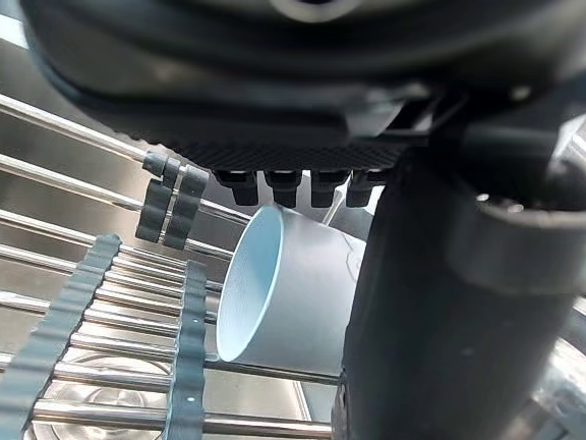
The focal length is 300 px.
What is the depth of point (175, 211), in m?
0.189
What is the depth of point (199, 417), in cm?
11.4
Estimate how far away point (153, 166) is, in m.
0.174
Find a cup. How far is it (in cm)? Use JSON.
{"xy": [285, 306], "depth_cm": 10.7}
